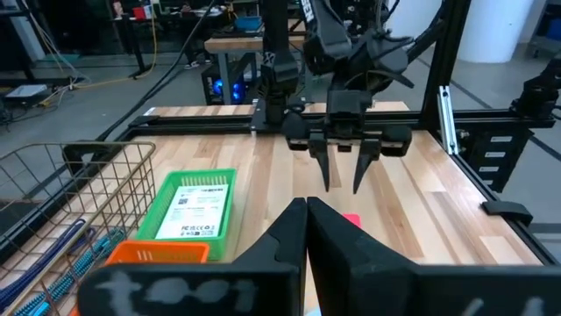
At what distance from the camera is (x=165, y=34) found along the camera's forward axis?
4.271 metres

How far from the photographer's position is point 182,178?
0.472m

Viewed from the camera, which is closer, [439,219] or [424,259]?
[424,259]

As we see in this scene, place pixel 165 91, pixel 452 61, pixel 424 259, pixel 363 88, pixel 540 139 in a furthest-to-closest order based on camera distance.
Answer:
pixel 165 91 → pixel 540 139 → pixel 452 61 → pixel 363 88 → pixel 424 259

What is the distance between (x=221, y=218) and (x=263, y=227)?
0.229 feet

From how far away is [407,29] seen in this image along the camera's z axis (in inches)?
161.12

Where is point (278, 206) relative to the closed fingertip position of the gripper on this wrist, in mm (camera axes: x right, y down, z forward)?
(-17, 57, 366)

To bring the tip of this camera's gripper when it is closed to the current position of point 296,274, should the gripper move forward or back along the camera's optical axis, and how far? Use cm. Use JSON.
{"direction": "back", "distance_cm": 7.4}

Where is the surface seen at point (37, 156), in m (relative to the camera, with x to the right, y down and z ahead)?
(-2.012, -0.034, 2.303)

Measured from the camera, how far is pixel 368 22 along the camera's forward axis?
182.8 cm

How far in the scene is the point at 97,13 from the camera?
4420 millimetres

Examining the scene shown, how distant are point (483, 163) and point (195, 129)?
0.735 m

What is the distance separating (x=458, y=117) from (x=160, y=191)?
0.698m

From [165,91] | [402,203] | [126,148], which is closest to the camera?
[402,203]

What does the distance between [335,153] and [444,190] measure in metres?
0.219

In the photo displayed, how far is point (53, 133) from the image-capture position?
264.2 centimetres

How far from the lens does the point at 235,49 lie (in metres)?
1.842

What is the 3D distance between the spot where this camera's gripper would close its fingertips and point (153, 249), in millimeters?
295

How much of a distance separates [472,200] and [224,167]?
452 millimetres

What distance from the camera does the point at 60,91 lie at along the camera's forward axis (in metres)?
3.547

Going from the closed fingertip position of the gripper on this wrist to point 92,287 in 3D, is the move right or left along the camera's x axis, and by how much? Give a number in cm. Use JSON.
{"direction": "left", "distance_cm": 3.4}

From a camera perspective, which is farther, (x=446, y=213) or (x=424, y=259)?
(x=446, y=213)

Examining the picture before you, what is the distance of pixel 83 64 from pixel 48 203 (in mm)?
5345

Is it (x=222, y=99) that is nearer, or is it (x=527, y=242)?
(x=527, y=242)

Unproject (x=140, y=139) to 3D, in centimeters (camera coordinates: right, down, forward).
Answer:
(-35.2, -5.4, 70.1)

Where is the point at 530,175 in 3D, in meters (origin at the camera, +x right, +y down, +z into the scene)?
(1.805, 0.110, 2.044)

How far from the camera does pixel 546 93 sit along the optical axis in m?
0.623
